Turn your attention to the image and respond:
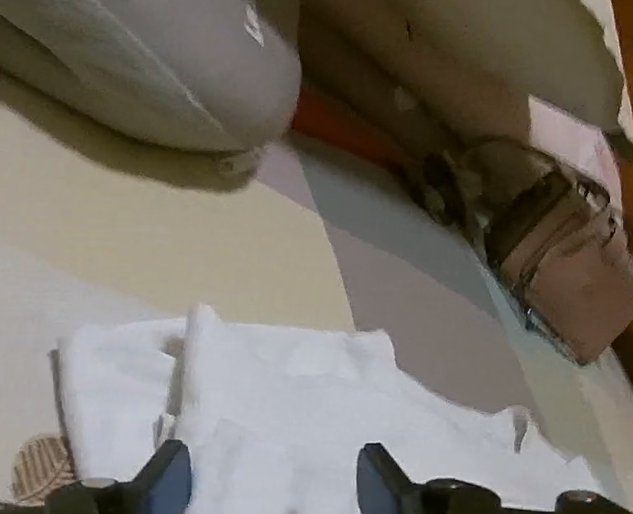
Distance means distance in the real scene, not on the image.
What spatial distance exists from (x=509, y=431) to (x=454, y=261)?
0.200m

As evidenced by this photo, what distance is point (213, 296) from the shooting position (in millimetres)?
263

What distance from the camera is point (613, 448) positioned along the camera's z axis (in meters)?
0.601

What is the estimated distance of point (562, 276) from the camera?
2.171ft

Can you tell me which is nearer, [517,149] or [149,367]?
[149,367]

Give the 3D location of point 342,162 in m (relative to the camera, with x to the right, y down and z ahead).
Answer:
(0.022, -0.079, 0.510)

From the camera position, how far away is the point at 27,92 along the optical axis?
0.840ft

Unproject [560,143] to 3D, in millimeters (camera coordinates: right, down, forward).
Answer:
(309, -146, 730)

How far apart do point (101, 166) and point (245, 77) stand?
86 millimetres

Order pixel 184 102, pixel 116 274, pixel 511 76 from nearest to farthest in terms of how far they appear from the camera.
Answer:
1. pixel 116 274
2. pixel 184 102
3. pixel 511 76

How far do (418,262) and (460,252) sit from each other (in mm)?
130

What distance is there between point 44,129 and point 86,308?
96 millimetres

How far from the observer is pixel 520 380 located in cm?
49.2

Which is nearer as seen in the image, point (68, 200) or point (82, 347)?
point (82, 347)

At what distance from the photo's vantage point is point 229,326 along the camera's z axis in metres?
0.241

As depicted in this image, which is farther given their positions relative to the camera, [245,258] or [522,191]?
[522,191]

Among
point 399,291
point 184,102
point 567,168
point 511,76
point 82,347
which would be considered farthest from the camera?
point 567,168

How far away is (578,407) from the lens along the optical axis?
1.928 feet

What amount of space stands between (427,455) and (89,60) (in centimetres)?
23.9

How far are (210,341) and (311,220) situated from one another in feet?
0.557

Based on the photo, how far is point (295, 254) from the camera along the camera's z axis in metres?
0.338

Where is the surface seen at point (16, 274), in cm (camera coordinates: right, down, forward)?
(-10.0, 0.4, 18.9)

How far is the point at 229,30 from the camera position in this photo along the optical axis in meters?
0.301
